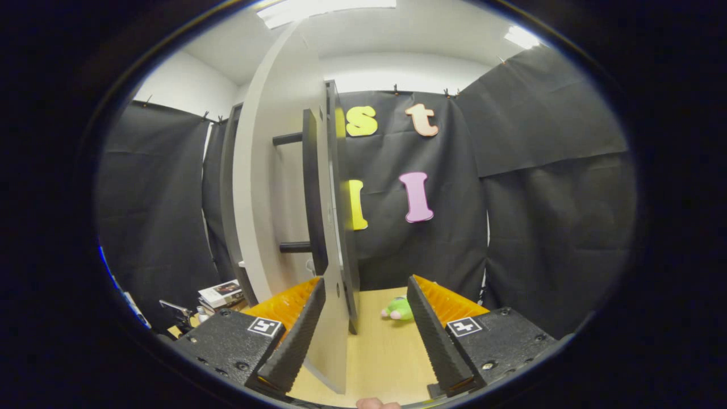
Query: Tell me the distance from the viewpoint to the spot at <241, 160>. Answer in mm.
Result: roughly 89 millimeters
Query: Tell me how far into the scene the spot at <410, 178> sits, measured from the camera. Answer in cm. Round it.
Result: roughly 84 centimeters
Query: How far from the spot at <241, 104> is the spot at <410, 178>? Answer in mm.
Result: roughly 783 millimeters
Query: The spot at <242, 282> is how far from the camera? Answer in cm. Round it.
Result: roughly 38 centimeters
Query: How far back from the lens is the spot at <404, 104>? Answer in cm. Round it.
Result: roughly 87 centimeters
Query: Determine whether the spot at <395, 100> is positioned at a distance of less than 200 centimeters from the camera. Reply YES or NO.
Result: YES
